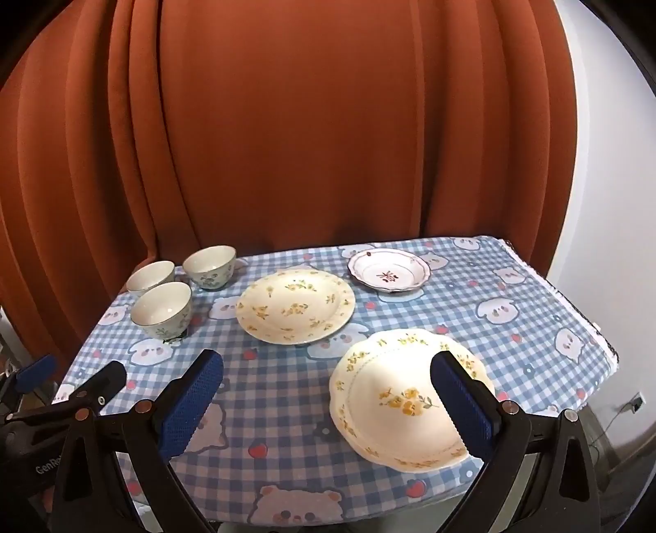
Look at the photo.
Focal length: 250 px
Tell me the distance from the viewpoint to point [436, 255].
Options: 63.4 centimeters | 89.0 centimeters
63.4 centimeters
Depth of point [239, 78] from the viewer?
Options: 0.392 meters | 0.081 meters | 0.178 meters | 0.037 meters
0.392 meters
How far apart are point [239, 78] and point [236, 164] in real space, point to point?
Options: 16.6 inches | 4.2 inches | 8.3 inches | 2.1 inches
8.3 inches
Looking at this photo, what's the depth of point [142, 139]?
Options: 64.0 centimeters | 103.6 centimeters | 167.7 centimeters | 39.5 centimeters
39.5 centimeters
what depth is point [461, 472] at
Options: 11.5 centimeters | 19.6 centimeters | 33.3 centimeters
19.6 centimeters
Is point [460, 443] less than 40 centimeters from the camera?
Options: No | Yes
Yes
